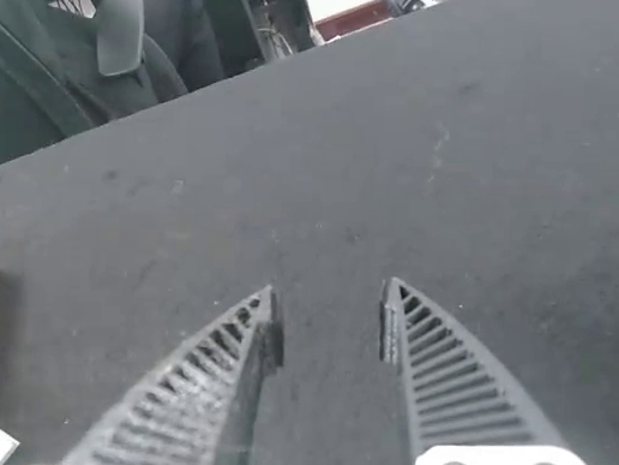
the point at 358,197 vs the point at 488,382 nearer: the point at 488,382
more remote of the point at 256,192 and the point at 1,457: the point at 256,192
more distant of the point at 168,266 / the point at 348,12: the point at 348,12
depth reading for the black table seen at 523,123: 303 millimetres
